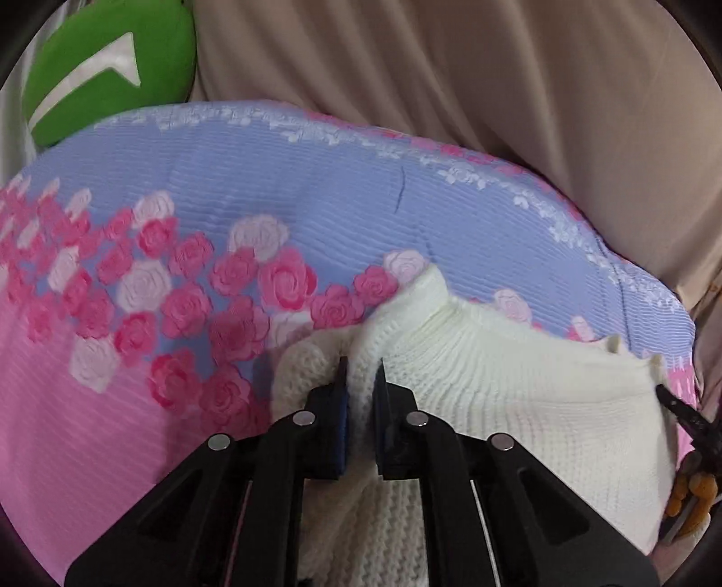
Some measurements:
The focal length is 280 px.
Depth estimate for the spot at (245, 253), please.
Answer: I'd say 14.9 centimeters.
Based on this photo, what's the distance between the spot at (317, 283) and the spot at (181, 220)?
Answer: Approximately 10.0 centimeters.
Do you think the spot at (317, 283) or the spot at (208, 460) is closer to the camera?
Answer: The spot at (208, 460) is nearer the lens.
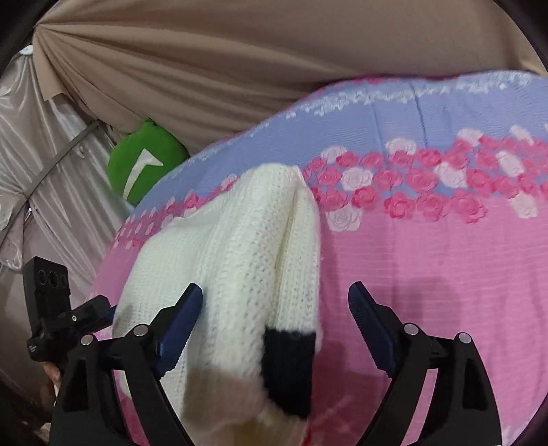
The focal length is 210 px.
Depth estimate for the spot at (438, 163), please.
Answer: I'd say 16.7 centimeters.
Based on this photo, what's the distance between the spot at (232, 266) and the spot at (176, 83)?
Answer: Approximately 57.6 centimeters.
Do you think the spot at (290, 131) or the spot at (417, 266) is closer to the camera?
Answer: The spot at (417, 266) is nearer the lens.
